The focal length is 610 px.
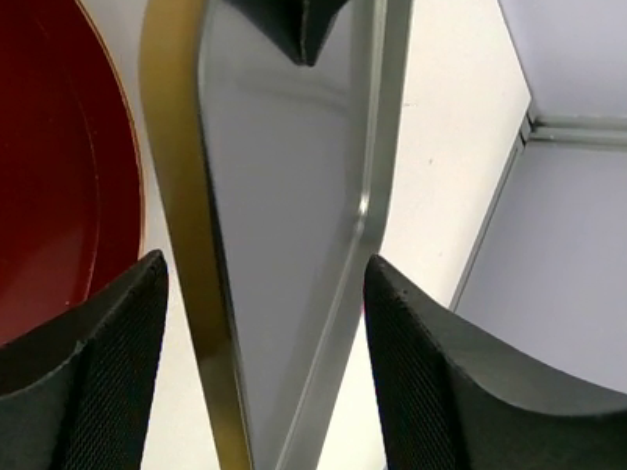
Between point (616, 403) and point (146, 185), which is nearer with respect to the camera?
point (616, 403)

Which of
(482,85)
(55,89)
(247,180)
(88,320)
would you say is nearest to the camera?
(88,320)

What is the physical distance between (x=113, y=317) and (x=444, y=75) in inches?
20.08

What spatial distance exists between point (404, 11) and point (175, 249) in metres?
0.19

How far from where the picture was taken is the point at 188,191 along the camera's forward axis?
9.5 cm

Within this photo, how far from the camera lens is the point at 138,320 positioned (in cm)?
11.1

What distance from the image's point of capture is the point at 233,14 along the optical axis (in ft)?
0.39

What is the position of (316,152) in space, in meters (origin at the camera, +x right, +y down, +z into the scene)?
(0.001, -0.029, 0.213)

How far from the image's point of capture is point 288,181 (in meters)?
0.18

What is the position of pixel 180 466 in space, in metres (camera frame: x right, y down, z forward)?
(-0.081, 0.139, 0.376)

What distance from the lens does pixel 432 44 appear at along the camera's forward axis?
531 millimetres

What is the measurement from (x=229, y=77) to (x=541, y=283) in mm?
648

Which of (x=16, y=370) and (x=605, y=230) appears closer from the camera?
(x=16, y=370)

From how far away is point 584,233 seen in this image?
71.1 centimetres

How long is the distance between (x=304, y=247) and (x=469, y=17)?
0.44m

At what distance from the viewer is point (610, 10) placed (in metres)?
0.60

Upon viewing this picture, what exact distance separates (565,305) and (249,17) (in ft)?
2.07

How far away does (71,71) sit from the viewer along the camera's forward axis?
26.6 centimetres

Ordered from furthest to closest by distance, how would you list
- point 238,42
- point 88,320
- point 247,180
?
point 247,180
point 238,42
point 88,320

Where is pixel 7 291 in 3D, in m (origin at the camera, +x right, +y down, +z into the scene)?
(-0.137, 0.025, 0.267)

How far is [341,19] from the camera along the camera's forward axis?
21.3cm

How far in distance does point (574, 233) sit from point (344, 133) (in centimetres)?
54.4

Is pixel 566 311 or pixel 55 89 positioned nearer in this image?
pixel 55 89
